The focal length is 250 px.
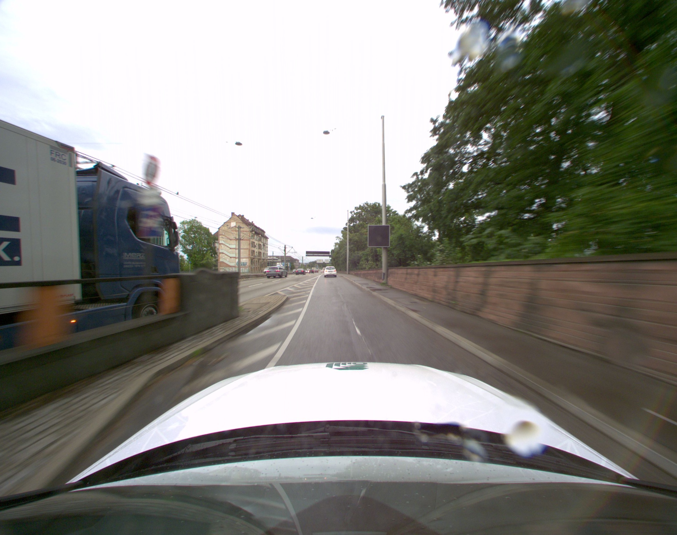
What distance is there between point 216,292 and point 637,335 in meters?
7.42

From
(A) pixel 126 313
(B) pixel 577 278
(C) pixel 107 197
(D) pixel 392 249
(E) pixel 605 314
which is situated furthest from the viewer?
(D) pixel 392 249

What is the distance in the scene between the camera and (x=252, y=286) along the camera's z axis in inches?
757

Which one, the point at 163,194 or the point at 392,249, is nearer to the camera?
the point at 163,194

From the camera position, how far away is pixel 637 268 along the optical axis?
3.29 meters

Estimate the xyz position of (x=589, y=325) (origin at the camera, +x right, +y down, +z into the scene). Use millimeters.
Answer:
(3732, 897, 3843)

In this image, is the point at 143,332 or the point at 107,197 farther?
the point at 107,197

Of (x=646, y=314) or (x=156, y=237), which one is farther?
(x=156, y=237)

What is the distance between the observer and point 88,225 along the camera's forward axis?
5.04m

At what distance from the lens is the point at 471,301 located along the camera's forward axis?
7069mm

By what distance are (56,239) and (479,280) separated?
9119mm

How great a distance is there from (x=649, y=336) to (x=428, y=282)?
7094 millimetres

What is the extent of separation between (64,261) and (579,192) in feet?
33.1

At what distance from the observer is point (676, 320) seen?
2882 mm

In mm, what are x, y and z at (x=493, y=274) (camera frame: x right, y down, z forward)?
(3696, 202, 6241)

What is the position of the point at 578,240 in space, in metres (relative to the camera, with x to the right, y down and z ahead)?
(5.72, -0.62, 6.15)

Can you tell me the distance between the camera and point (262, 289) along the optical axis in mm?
16745

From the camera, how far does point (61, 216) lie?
182 inches

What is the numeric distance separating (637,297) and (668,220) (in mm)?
1603

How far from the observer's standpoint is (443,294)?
8811mm

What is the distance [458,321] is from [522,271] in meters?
1.77

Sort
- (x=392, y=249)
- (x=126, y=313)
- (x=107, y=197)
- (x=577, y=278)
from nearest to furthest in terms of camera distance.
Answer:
(x=577, y=278) < (x=107, y=197) < (x=126, y=313) < (x=392, y=249)

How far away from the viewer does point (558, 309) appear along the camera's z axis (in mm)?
4364
